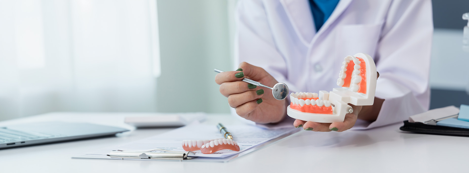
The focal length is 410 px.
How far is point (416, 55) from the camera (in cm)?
73.6
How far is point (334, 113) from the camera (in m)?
0.50
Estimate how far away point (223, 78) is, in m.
0.58
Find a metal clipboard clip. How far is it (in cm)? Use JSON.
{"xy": [152, 154], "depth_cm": 48.2}
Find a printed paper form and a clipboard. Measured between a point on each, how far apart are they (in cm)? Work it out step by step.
Printed paper form: at (201, 132), depth ~ 65.5 cm
Clipboard: at (181, 154), depth ~ 47.6 cm
Offset in the image plane ~ 1.1 cm
Depth offset = 65.5 - 47.6 = 17.9 cm
Distance = sqrt(offset in the image plane**2 + depth offset**2) = sqrt(1.1**2 + 17.9**2) = 17.9 cm
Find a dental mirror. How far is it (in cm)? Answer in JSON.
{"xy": [276, 90], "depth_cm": 54.8}
